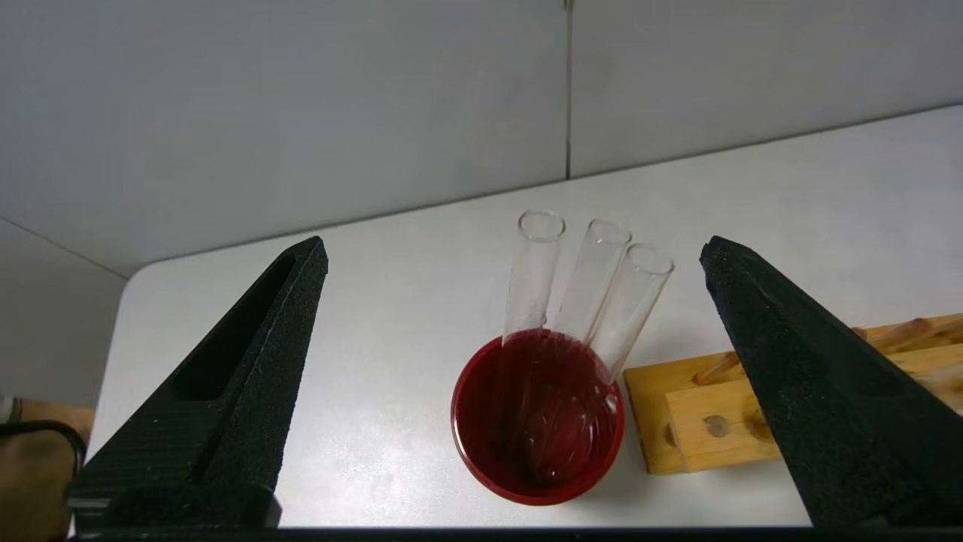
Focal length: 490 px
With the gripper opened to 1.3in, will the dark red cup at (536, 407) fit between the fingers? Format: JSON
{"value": false}

